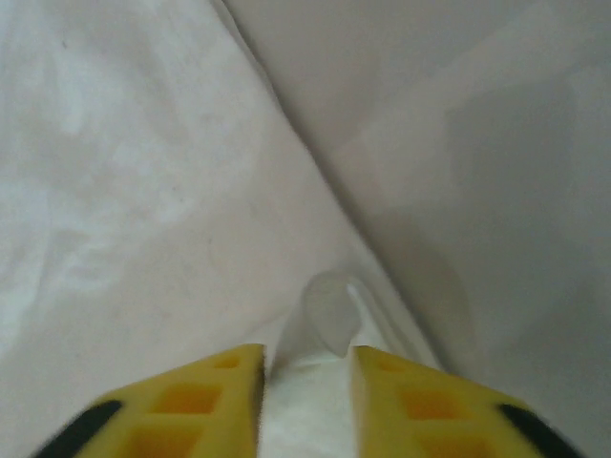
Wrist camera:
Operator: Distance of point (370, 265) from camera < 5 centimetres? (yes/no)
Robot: No
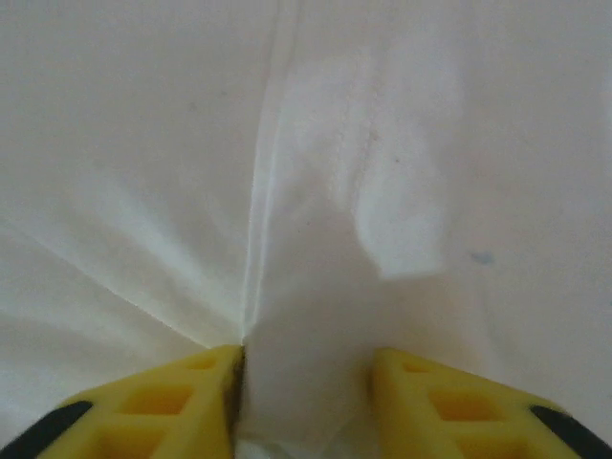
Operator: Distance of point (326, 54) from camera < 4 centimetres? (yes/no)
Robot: No
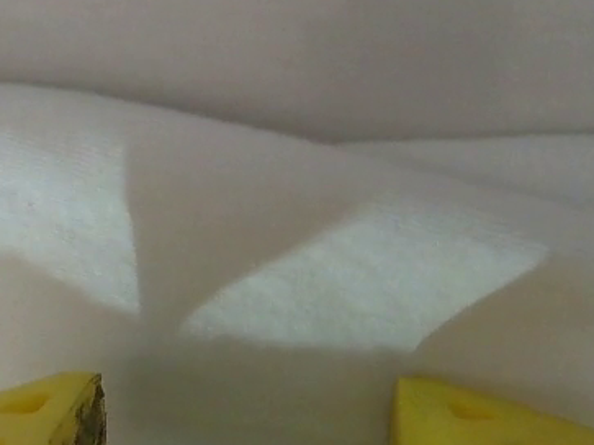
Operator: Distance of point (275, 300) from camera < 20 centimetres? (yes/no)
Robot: Yes
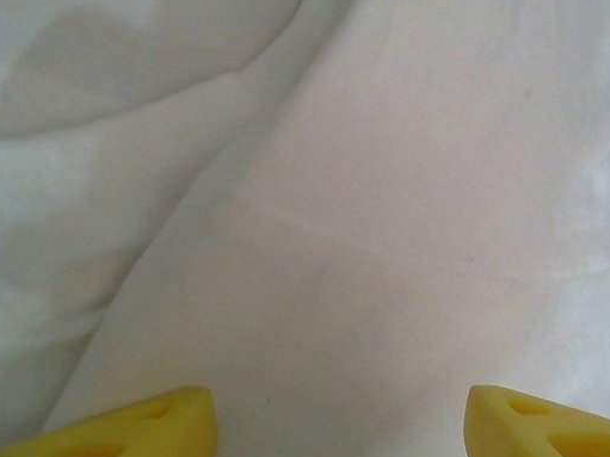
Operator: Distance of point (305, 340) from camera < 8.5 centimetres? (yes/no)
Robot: No
